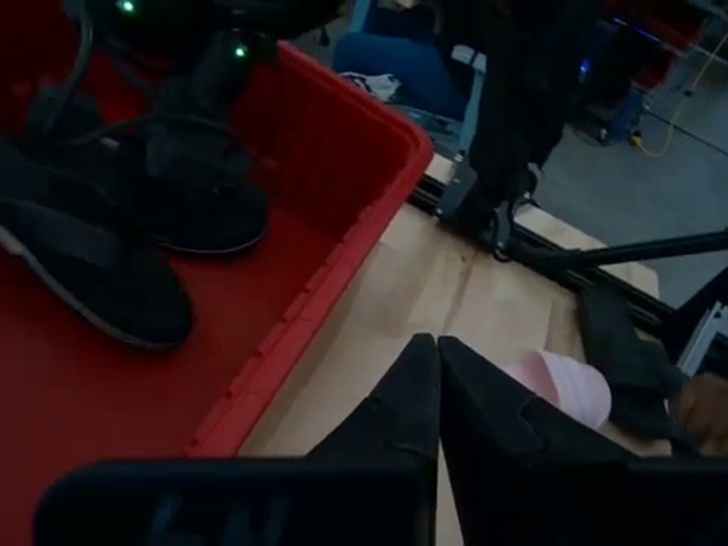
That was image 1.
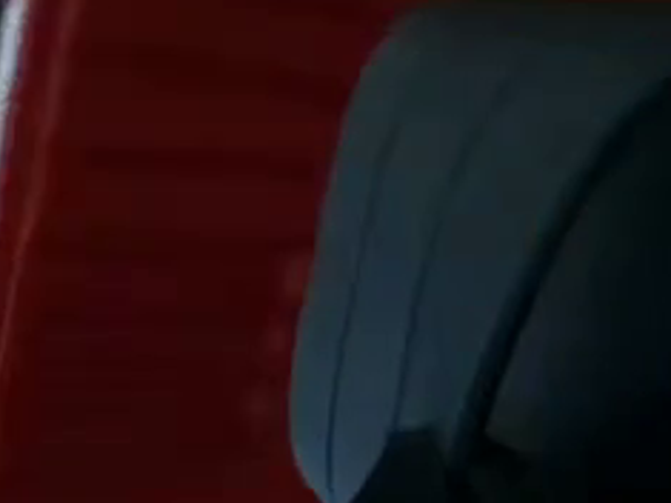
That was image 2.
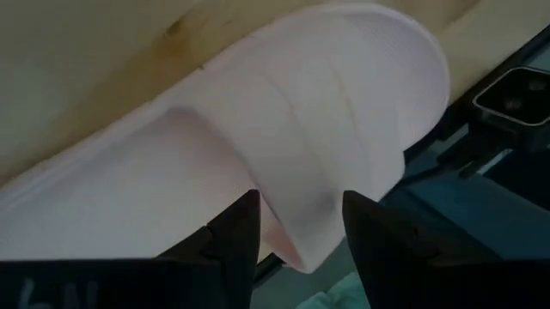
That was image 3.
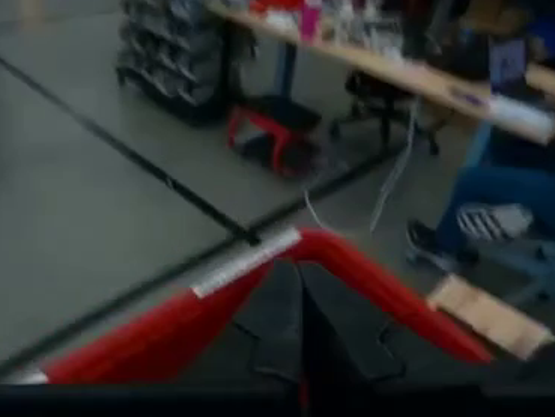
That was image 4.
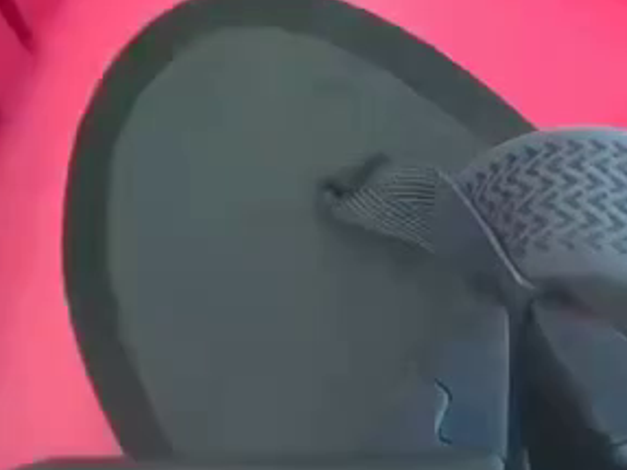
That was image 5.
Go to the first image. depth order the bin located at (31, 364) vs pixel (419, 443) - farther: the bin located at (31, 364)
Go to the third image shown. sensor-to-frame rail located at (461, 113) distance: 19.5 cm
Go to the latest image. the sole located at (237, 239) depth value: 15.8 cm
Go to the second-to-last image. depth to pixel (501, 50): 192.6 cm
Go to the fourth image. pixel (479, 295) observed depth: 85.5 cm
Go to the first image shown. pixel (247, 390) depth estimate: 28.3 cm
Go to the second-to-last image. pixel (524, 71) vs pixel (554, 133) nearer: pixel (554, 133)
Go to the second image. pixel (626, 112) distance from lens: 10.7 cm
